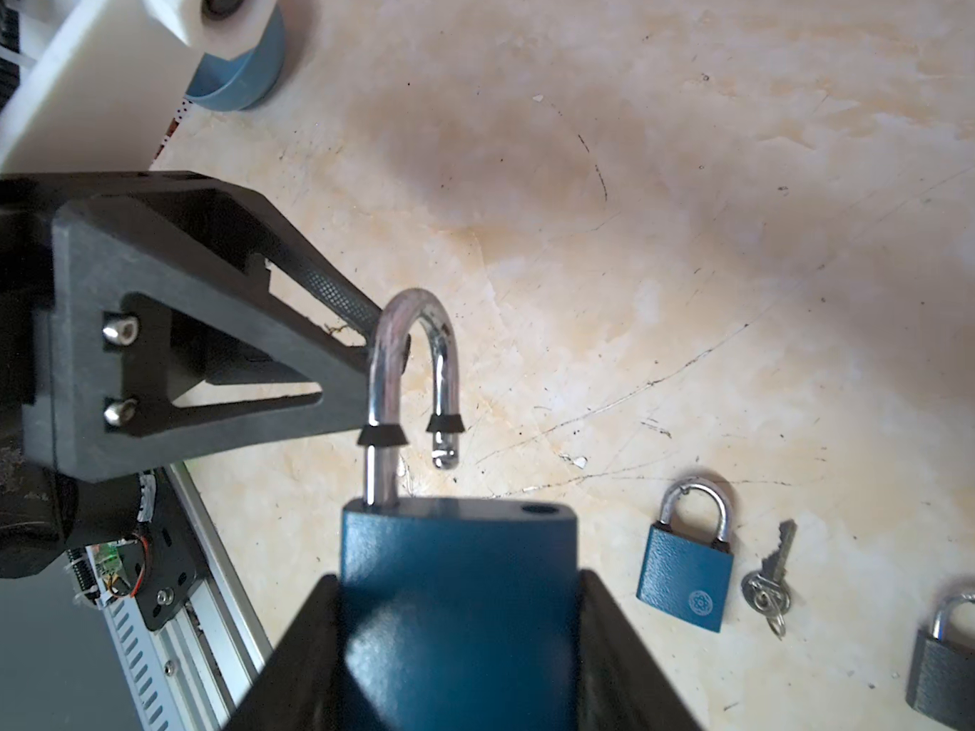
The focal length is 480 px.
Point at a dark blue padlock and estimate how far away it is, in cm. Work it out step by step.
Location: (459, 580)
Opposite edges: (342, 525), (576, 529)
Apparent size = √((576 - 342)² + (529 - 525)²) = 234 px
True size ≈ 4.2 cm
Depth = focal length × true size / apparent size = 480 × 4.2 / 234 = 8.6 cm
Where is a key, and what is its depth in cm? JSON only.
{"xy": [763, 583], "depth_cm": 22.6}
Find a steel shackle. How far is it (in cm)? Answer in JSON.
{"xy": [411, 307], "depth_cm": 10.3}
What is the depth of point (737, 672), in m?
0.226
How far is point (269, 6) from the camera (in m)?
0.134
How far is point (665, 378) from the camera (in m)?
0.260
